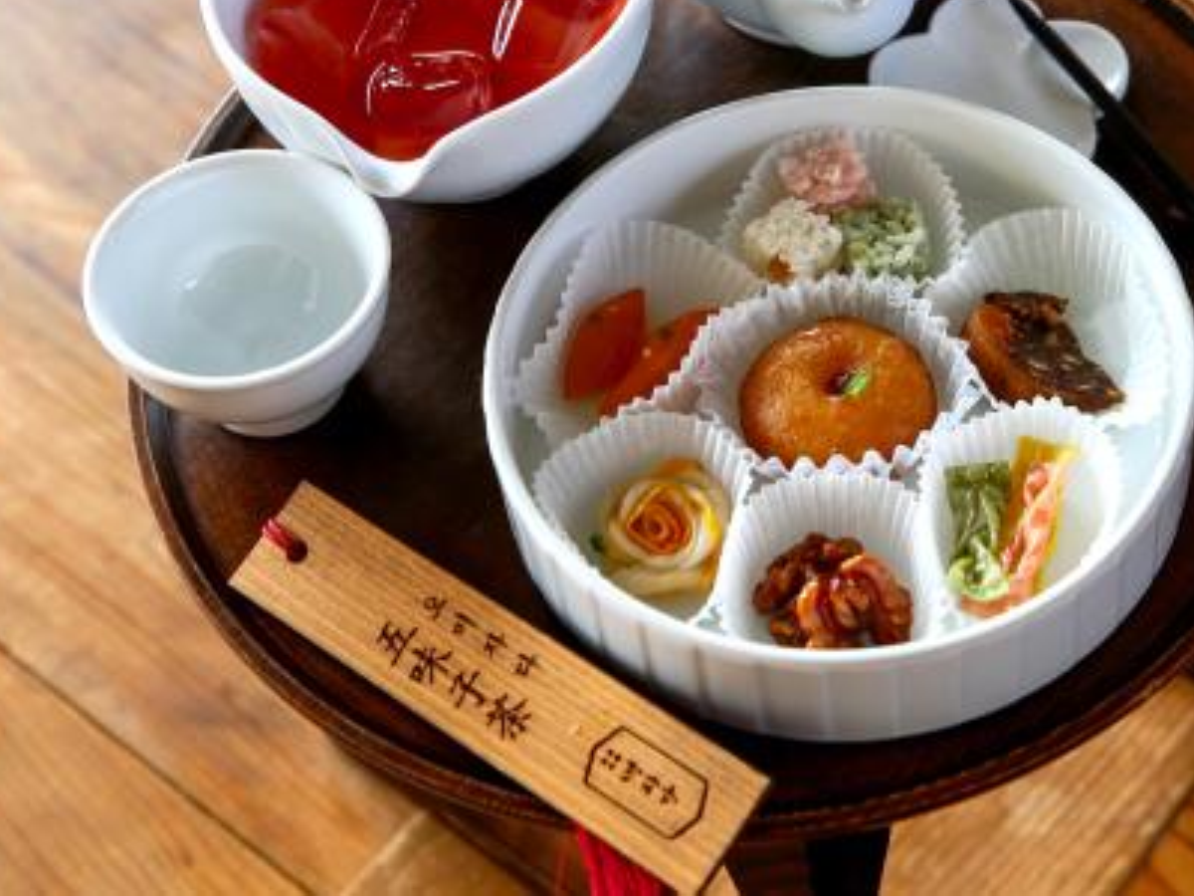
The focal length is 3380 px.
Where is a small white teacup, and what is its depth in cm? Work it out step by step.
Location: (243, 288)
Opposite edges: (82, 300), (386, 276)
Apparent size = sqrt((386 - 82)^2 + (300 - 276)^2) = 305 px
True size ≈ 7.7 cm
Distance from the camera = focal length * true size / apparent size = 3380 * 7.7 / 305 = 85.3 cm
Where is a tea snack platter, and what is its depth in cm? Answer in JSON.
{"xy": [688, 73], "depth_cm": 90.7}
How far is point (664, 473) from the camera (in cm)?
82.7
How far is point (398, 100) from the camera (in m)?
0.840
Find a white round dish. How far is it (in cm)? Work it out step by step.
Location: (852, 673)
Opposite edges: (667, 129), (1007, 703)
Apparent size = sqrt((1007 - 667)^2 + (703 - 129)^2) = 667 px
True size ≈ 15.6 cm
Distance from the camera = focal length * true size / apparent size = 3380 * 15.6 / 667 = 79.1 cm
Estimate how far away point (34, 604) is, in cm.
107.7
